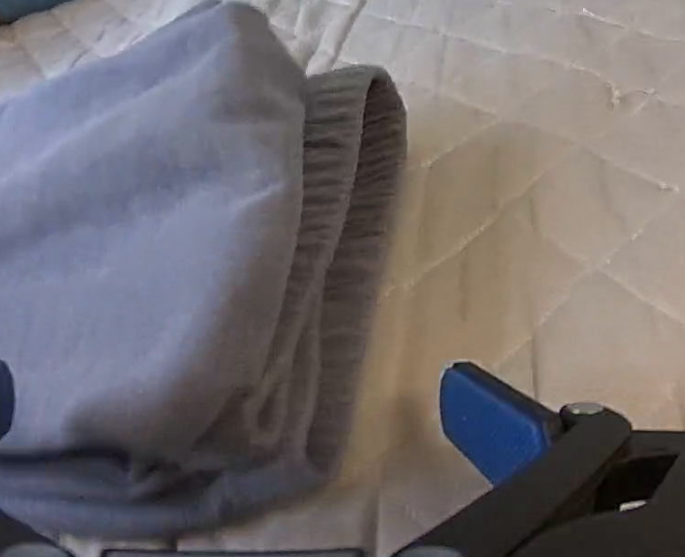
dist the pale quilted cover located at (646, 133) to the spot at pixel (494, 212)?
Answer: About 7.0 cm
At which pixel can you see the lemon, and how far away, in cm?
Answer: This image doesn't seem to have a lemon in it.
